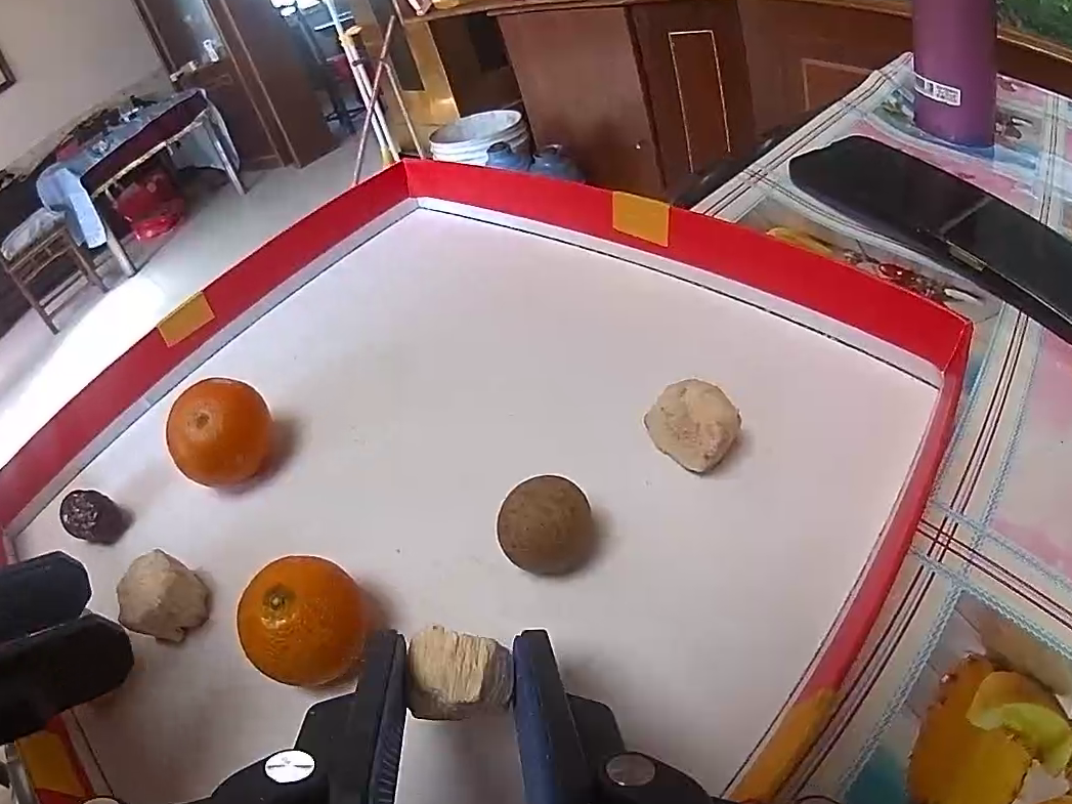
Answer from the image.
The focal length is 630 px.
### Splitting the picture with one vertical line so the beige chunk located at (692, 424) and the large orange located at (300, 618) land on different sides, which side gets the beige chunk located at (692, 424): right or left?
Right.

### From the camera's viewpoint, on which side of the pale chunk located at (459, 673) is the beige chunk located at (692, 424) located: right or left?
Right.

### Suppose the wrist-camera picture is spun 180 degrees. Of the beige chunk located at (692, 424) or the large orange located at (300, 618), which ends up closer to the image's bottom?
The beige chunk.

